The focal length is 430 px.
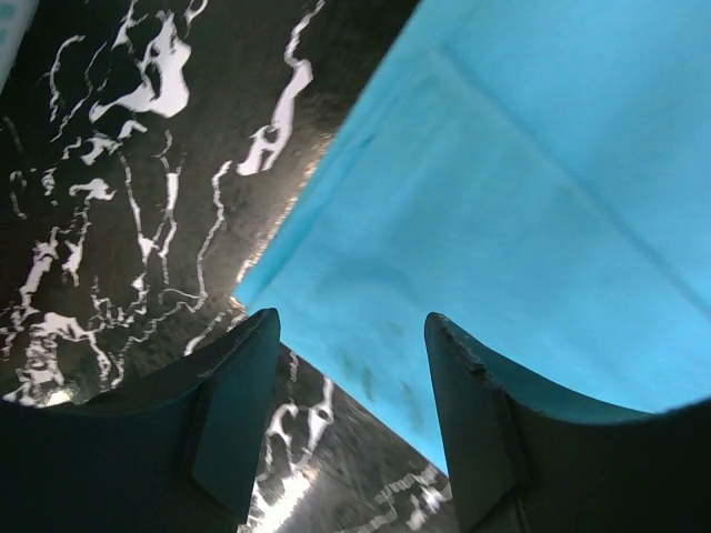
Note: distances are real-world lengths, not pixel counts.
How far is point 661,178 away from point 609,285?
0.043m

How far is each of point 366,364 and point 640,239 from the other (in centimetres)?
12.1

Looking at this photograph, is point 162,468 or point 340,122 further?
point 340,122

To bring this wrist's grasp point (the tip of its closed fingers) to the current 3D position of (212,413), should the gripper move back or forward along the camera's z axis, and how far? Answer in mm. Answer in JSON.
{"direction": "back", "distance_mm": 63}

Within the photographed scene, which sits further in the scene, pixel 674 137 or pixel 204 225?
pixel 204 225

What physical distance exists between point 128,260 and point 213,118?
0.081m

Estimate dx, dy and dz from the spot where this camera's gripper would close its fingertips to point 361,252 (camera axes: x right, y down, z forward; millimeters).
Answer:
(4, -27, 33)

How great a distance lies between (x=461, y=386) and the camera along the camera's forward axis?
108mm

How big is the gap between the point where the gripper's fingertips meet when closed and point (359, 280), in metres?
0.039

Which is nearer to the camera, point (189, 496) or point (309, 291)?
point (189, 496)

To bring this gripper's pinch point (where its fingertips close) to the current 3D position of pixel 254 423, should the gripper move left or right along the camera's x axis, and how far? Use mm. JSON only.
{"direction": "left", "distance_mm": 27}

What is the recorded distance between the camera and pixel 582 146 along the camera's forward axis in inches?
6.19

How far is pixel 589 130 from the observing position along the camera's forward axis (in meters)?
0.156

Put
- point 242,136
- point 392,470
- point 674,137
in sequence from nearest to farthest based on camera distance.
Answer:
point 674,137, point 242,136, point 392,470

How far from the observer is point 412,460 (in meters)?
0.205

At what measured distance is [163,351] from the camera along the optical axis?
8.51 inches

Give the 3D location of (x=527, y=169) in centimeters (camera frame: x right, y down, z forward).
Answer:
(6.4, -3.8, 16.3)

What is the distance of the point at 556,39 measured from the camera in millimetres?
150

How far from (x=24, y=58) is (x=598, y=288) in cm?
26.3

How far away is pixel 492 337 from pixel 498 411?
104 millimetres

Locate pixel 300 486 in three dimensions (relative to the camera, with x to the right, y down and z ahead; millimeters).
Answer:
(-29, 111, 221)

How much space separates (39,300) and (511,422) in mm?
243

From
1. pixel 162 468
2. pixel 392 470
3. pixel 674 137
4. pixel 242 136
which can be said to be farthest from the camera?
pixel 392 470

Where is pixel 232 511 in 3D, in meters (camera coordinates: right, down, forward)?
(-0.029, 0.057, 0.102)

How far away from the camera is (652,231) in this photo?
0.524 feet

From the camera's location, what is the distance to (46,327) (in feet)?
0.744

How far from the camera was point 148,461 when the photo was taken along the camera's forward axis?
0.198 ft
